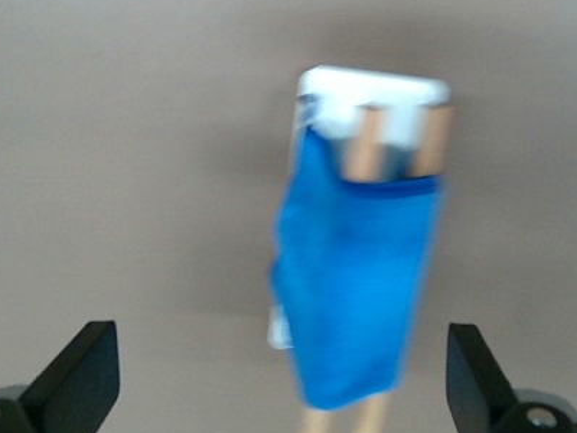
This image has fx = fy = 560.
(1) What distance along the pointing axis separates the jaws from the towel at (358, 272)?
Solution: That'd be 6.9in.
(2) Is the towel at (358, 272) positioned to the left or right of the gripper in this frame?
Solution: I'd say right.
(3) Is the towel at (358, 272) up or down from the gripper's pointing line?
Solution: Move down.
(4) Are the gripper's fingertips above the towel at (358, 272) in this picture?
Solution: No.
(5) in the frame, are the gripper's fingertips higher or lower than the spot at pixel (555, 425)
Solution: In the frame, the gripper's fingertips appear higher than the spot at pixel (555, 425).
